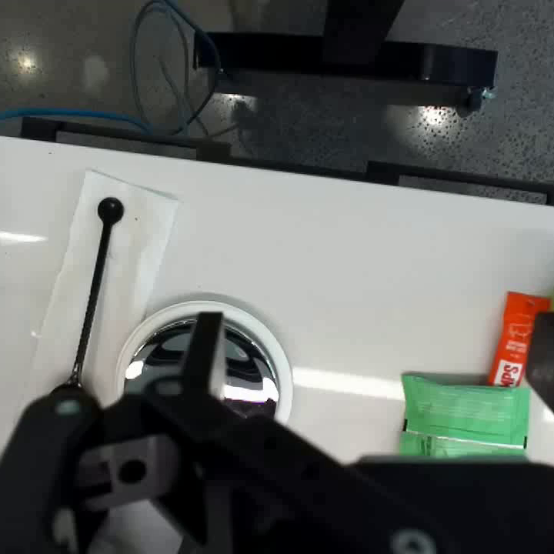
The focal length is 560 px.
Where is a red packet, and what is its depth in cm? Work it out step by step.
Position in the image: (512, 368)
Edge pixels: (509, 386), (530, 295)
Span in the image = √((530 - 509)² + (386 - 295)²) = 93 px
True span ≈ 7.6 cm
Depth = focal length · true span / span in the image = 560 · 7.6 / 93 = 45.8 cm
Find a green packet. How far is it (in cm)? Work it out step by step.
Position in the image: (464, 420)
Edge pixels: (405, 413), (528, 427)
Span in the image = √((528 - 405)² + (427 - 413)²) = 124 px
True span ≈ 9.6 cm
Depth = focal length · true span / span in the image = 560 · 9.6 / 124 = 43.4 cm
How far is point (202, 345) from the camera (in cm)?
13.7
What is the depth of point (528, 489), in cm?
9.0
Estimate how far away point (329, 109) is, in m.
1.27
